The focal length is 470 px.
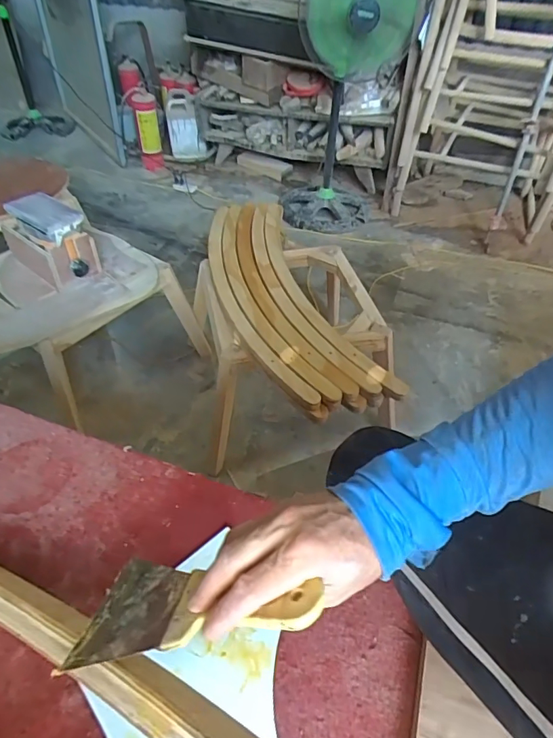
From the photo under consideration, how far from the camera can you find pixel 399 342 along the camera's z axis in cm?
180.1

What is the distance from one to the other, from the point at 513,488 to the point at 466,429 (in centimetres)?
5.3

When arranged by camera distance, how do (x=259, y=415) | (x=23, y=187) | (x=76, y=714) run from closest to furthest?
(x=76, y=714) → (x=259, y=415) → (x=23, y=187)

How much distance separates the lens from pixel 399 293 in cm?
206.9

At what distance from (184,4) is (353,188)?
122.0 centimetres

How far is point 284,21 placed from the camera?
2.233 meters

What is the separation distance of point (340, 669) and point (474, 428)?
10.20 inches

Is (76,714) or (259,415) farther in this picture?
(259,415)

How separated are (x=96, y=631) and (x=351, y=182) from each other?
2707mm

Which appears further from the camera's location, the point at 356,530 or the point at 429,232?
the point at 429,232

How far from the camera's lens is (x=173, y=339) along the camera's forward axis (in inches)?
66.26

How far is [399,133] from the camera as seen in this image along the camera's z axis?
7.765 ft

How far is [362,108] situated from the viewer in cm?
247.6

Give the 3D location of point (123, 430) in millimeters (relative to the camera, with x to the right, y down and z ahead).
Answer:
(-470, 188, 1425)

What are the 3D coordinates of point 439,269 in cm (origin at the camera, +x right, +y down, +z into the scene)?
(77.2, -47.0, 220.7)

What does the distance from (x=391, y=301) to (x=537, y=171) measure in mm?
1191

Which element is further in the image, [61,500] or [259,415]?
[259,415]

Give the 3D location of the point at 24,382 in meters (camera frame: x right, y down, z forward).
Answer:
(-0.898, 0.047, 1.662)

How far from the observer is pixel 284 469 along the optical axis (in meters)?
1.389

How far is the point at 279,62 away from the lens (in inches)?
91.18

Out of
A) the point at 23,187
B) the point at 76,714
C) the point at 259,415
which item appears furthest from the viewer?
the point at 23,187

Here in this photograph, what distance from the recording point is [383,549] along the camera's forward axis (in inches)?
12.62

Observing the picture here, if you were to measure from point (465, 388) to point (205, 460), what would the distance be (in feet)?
3.111
